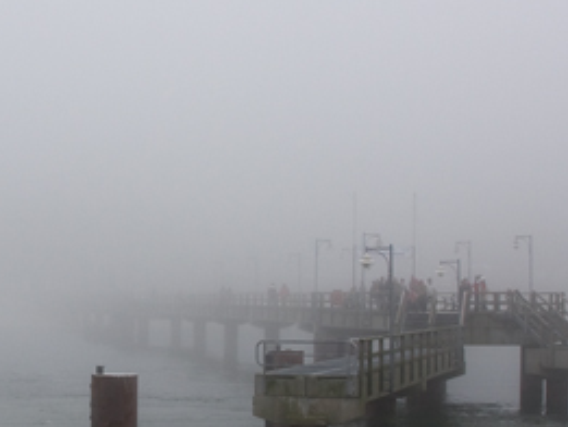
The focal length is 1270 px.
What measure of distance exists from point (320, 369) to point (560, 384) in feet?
46.9

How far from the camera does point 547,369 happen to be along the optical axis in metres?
44.8

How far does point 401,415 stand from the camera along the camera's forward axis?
40.7 metres

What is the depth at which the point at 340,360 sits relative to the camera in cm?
4040

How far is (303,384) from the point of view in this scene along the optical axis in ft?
87.3

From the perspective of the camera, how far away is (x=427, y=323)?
4709cm

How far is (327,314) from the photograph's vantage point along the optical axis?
204 ft

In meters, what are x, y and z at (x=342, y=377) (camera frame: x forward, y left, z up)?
(26.57, -1.21, -3.42)

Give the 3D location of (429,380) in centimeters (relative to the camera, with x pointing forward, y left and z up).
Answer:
(4023, -451, -521)

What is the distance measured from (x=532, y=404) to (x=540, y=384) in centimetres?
123

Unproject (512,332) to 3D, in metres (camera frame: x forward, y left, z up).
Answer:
(47.12, -8.21, -4.33)

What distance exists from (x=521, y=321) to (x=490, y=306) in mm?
2431

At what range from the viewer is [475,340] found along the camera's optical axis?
46.4m

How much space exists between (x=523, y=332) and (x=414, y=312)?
13.1 feet

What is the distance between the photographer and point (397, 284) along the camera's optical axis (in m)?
58.7

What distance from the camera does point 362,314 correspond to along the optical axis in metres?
56.3
